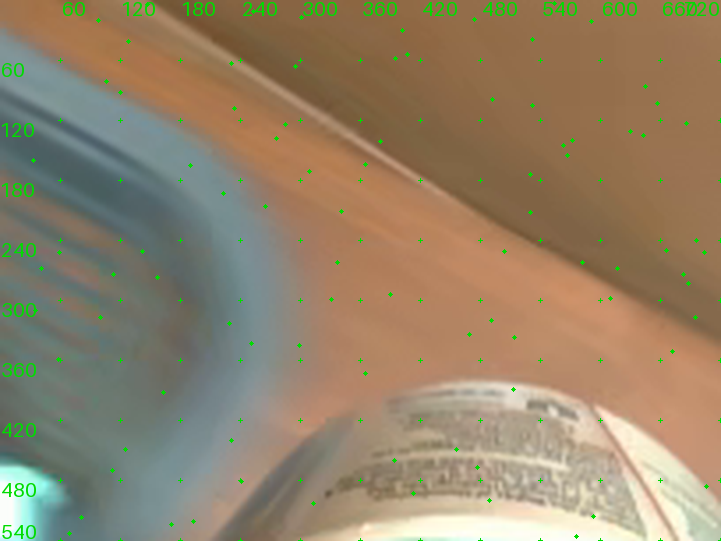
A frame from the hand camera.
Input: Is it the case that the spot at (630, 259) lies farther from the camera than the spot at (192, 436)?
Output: yes
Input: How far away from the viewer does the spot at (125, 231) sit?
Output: around 0.347 m
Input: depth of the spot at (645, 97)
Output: around 0.576 m
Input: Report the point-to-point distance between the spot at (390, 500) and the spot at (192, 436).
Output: around 0.201 m
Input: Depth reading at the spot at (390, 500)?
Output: around 0.092 m
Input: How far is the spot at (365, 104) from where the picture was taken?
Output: around 0.689 m
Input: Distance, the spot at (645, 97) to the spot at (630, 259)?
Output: around 0.130 m
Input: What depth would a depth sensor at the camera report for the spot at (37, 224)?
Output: around 0.370 m
